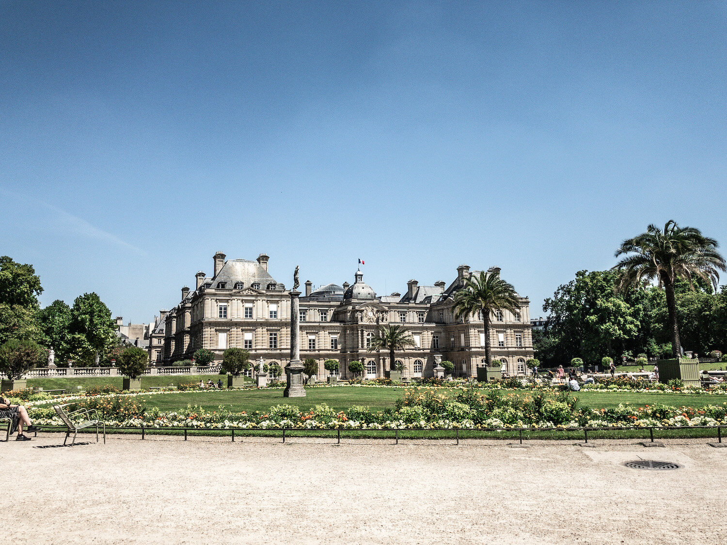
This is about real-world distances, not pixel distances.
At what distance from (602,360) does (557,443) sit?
4820 cm

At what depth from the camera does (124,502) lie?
8.11 m

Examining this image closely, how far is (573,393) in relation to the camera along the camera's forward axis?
27797 millimetres

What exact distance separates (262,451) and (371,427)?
3952 millimetres

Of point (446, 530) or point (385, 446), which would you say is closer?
point (446, 530)

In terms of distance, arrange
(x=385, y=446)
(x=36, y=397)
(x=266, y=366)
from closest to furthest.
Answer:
(x=385, y=446) → (x=36, y=397) → (x=266, y=366)

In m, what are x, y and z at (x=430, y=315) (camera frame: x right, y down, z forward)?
(9.44, 6.04, 77.12)

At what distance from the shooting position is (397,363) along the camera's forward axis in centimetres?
6938

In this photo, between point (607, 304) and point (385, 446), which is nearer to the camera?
point (385, 446)

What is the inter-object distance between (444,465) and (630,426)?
6.72 metres

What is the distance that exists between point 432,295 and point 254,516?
7278 centimetres

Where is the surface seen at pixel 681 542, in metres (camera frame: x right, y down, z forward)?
(3.66, 3.11, 6.27)

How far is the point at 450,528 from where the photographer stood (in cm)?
688

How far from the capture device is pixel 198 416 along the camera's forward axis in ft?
55.7

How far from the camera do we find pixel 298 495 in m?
8.55

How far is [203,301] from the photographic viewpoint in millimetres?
61750

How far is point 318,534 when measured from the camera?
6.66 m

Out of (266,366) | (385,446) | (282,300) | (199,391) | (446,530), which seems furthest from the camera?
(282,300)

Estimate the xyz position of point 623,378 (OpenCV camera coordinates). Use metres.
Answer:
(15.43, 6.30, 32.31)

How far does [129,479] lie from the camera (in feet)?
31.7

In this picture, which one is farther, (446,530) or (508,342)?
(508,342)

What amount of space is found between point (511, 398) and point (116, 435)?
461 inches

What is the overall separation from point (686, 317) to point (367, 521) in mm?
64836
